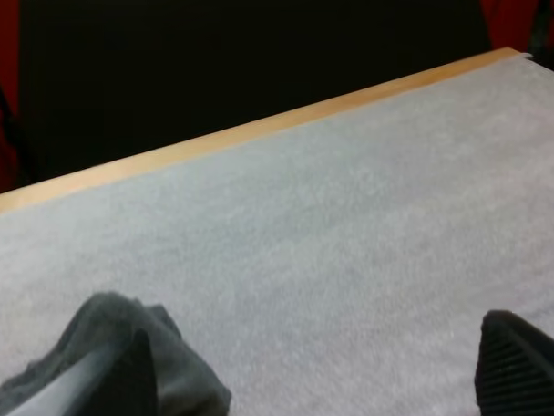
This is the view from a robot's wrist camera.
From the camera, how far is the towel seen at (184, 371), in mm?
423
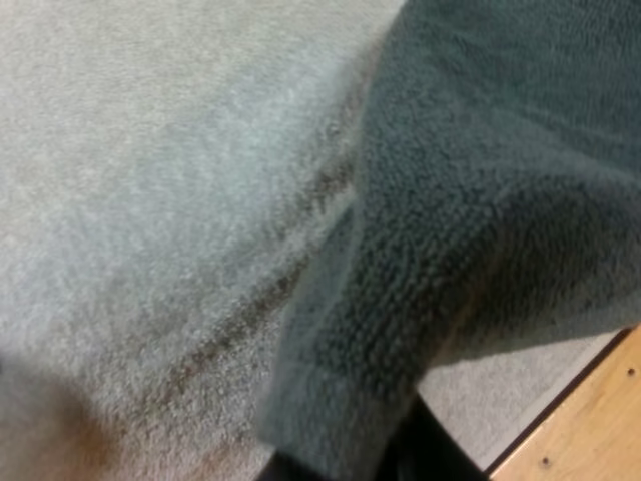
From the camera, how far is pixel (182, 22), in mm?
331
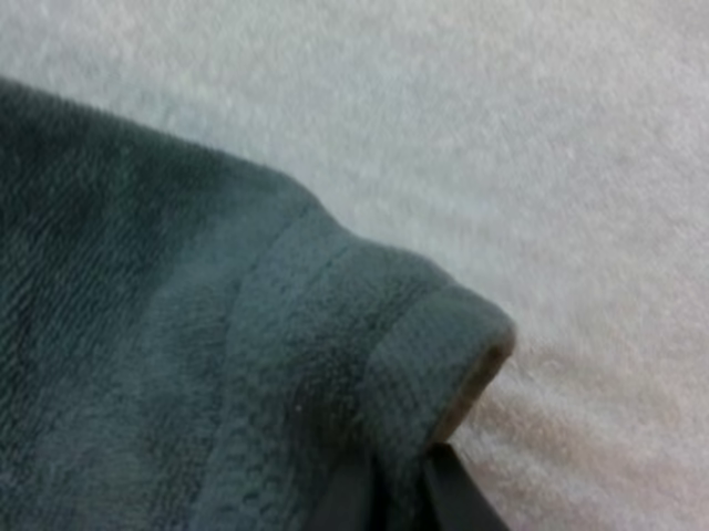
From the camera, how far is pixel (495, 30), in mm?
397
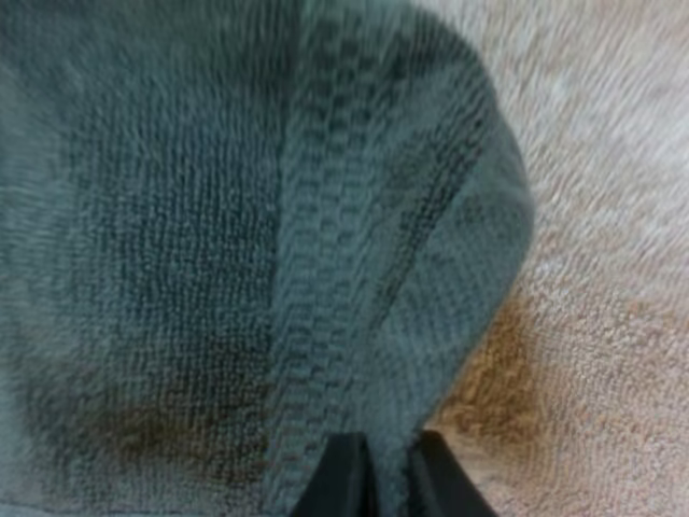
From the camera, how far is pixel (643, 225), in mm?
219
